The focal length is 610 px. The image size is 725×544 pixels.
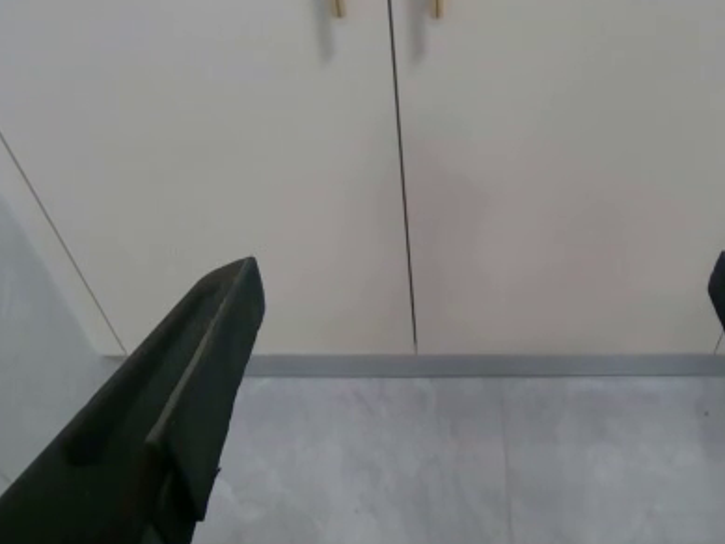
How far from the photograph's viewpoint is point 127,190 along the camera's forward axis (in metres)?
0.693

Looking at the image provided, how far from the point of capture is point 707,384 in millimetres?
876

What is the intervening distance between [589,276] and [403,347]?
27.2 cm

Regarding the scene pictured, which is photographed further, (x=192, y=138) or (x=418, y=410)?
(x=418, y=410)

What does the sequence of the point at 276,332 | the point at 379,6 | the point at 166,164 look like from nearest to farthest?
the point at 379,6 < the point at 166,164 < the point at 276,332

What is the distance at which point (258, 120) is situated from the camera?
61.6 centimetres

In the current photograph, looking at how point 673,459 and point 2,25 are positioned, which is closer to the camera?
point 2,25

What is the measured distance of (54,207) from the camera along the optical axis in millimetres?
719

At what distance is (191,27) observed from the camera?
560mm

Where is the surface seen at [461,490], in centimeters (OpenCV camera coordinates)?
(13.5, 30.0, 80.8)

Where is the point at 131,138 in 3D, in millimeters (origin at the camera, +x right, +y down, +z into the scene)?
(-227, -132, 647)

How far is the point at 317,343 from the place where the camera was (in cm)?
84.8

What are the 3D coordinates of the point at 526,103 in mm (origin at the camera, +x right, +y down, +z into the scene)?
(156, -160, 570)

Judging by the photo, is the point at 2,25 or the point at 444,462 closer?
the point at 2,25

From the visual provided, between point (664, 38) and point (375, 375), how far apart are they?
65.2 cm

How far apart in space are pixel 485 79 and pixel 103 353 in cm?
65.5

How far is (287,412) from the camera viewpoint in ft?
3.147

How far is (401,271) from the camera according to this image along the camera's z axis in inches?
29.06

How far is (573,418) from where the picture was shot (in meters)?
0.873

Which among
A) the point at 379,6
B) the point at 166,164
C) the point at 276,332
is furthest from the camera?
the point at 276,332

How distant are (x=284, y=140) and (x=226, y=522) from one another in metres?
0.513

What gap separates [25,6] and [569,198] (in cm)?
53.1

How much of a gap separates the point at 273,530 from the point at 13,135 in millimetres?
544
